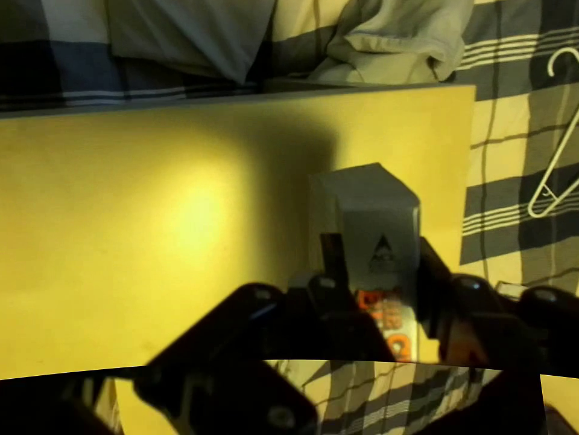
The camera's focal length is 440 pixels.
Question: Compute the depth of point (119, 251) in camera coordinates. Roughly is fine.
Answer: 10 in

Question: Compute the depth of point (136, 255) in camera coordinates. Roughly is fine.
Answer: 10 in

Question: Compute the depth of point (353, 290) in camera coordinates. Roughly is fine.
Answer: 6 in

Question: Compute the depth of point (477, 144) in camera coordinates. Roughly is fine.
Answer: 31 in

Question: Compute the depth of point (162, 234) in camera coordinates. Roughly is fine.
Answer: 10 in

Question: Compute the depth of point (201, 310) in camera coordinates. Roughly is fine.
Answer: 11 in

